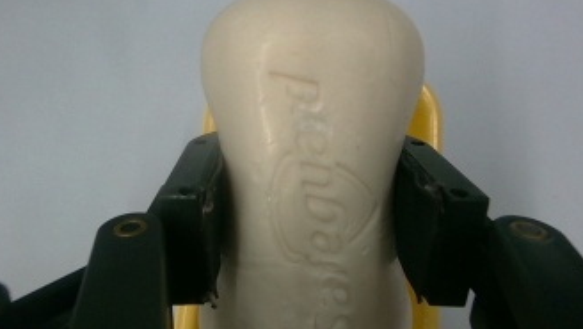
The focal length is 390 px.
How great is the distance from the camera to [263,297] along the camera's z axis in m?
0.074

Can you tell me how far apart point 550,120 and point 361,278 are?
0.176 meters

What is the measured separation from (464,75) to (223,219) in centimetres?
16.7

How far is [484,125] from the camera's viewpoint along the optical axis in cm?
19.6

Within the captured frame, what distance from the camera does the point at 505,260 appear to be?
0.213 ft

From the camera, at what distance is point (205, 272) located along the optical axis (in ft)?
0.234

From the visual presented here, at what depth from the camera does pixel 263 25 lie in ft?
0.223

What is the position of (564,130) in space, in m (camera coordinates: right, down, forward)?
(0.135, -0.017, 0.199)

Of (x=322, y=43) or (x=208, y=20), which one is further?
(x=208, y=20)

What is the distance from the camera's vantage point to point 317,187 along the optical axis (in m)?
0.069

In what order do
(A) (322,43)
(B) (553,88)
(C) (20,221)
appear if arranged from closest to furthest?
(A) (322,43)
(C) (20,221)
(B) (553,88)

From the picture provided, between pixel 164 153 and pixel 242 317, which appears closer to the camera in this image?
pixel 242 317

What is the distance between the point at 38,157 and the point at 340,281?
167mm

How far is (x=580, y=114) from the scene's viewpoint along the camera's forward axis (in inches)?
7.92

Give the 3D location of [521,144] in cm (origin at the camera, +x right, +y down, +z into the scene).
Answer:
(11.2, -1.0, 19.6)

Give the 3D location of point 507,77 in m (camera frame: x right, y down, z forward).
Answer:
(0.109, -0.045, 0.201)

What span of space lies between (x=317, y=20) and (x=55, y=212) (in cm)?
16.2

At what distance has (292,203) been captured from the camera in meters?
0.069

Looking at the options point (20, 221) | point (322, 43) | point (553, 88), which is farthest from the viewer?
point (553, 88)

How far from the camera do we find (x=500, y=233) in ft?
0.228

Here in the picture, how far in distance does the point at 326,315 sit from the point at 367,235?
16mm

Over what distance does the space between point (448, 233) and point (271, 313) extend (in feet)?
0.117
